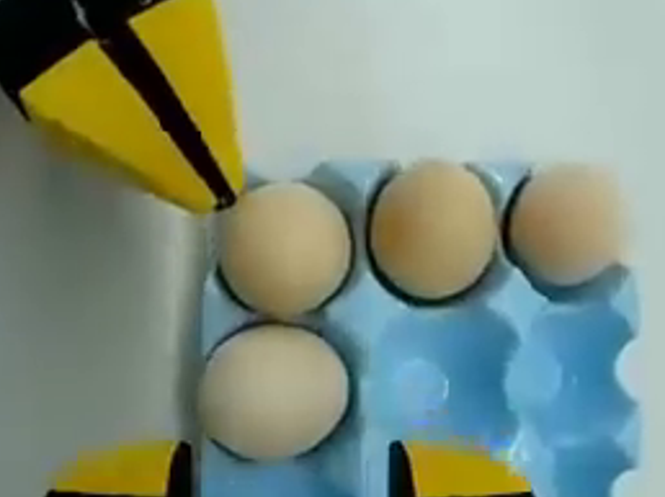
### What distance is the spot at <57, 312> from the camera at?
A) 651 mm
B) 101 mm
C) 350 mm
D) 188 mm
D

### What distance is the spot at <542, 215> from the camera at?
A) 164 mm
B) 791 mm
C) 1738 mm
D) 360 mm
A

### What distance is the spot at <465, 150> from the camera at?
A) 211 mm
B) 394 mm
A

### What distance is the spot at <382, 436> from the camera at?
A) 74 mm
B) 158 mm
C) 34 mm
D) 339 mm
B

### What distance is the spot at <225, 279> from the camera at?
A) 164 mm
B) 476 mm
C) 234 mm
D) 334 mm
A

